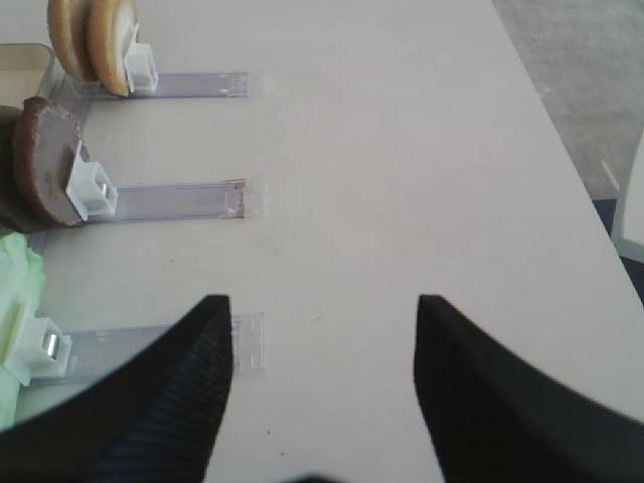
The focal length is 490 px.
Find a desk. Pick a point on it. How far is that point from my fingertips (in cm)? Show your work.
Where the fingertips would meet: pixel (323, 326), depth: about 12.2 cm
Desk: pixel (382, 151), depth: about 40.9 cm
Forward = object depth - fingertip depth = 40.9 - 12.2 = 28.7 cm
Right of the fingertips: about 4.9 cm
Down from the fingertips: about -8.8 cm
Straight-line distance = sqrt(forward^2 + right^2 + down^2) = sqrt(28.7^2 + 4.9^2 + (-8.8)^2) = 30.4 cm
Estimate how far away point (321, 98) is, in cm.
44.3
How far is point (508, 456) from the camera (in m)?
0.070
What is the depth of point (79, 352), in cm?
28.4
